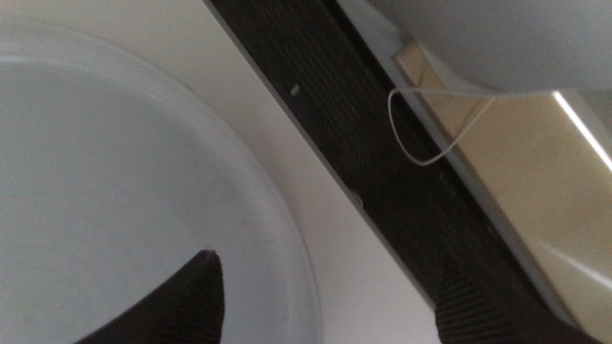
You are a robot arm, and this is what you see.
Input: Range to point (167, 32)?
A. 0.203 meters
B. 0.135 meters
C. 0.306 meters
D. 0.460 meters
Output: B. 0.135 meters
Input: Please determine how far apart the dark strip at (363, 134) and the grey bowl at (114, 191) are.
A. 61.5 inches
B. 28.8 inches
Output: B. 28.8 inches
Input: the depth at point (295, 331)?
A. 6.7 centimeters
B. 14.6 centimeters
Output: B. 14.6 centimeters
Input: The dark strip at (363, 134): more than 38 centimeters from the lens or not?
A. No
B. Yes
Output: B. Yes
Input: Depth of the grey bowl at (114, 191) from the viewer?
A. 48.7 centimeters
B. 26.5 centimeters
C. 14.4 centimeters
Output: C. 14.4 centimeters
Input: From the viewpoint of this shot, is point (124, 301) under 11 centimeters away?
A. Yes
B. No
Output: B. No
